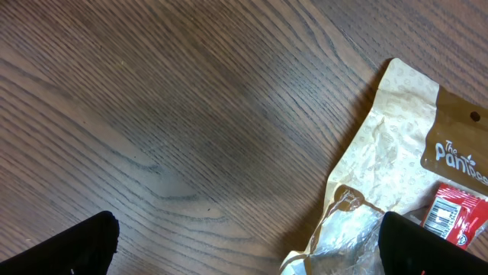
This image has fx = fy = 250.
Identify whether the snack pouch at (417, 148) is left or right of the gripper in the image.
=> right
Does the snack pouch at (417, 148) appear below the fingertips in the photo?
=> no
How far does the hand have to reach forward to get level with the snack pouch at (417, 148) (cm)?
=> 7.8
